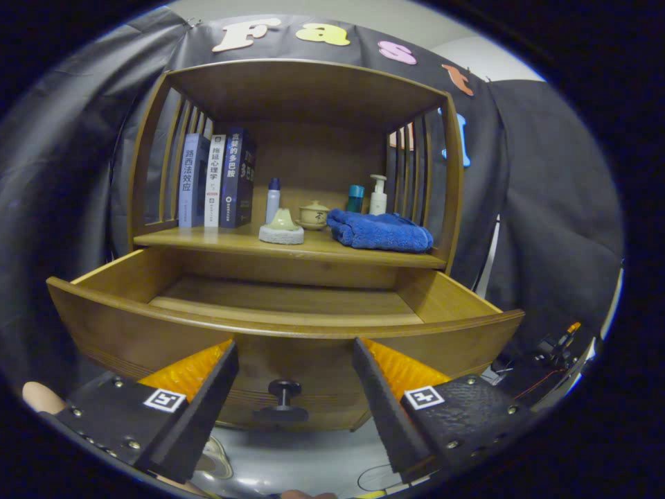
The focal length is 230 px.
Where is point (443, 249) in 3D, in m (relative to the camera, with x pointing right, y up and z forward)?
(0.206, 0.001, 0.383)

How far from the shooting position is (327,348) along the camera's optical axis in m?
0.142

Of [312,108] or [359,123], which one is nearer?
[312,108]

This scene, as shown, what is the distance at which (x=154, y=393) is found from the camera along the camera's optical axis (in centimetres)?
5.2

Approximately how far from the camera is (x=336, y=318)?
0.366 m

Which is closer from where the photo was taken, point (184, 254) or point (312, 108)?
point (184, 254)

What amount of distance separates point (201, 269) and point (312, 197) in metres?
0.391

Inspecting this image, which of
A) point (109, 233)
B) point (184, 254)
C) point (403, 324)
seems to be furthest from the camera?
point (109, 233)

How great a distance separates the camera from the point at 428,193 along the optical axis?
0.438m

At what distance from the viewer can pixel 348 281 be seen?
0.490 meters

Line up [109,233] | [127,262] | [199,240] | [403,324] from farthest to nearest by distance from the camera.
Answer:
[109,233] > [403,324] > [199,240] > [127,262]

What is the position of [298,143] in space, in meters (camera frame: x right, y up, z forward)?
(-0.092, 0.371, 0.617)

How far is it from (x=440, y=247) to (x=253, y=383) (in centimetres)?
38.3

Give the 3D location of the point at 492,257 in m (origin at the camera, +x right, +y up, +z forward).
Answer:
(0.835, -0.034, 0.954)

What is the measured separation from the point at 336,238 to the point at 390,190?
30.2 centimetres

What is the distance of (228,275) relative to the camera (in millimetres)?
445

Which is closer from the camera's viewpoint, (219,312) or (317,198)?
(219,312)

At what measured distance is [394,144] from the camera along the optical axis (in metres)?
0.627

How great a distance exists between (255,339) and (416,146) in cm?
54.8

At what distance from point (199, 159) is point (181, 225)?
18.7 centimetres

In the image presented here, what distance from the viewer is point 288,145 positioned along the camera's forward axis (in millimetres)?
614

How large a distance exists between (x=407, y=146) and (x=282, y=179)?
37.2 cm

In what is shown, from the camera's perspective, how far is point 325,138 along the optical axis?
2.060 feet
